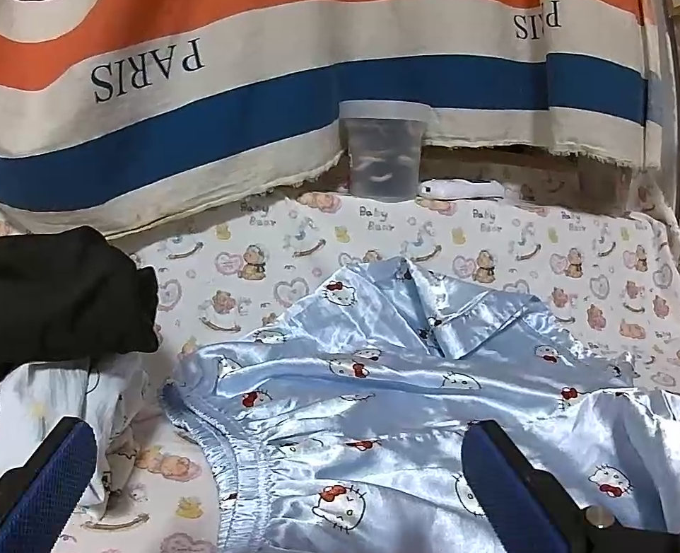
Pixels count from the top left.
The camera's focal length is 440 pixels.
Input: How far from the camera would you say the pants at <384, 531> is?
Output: Looks like 18.3 cm.
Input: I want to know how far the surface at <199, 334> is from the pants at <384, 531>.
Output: Just about 28.6 cm.
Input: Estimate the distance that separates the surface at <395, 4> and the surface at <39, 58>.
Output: approx 40.0 cm
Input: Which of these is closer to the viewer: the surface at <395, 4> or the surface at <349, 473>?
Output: Going with the surface at <349, 473>.
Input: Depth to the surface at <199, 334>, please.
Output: About 40.9 cm from the camera.
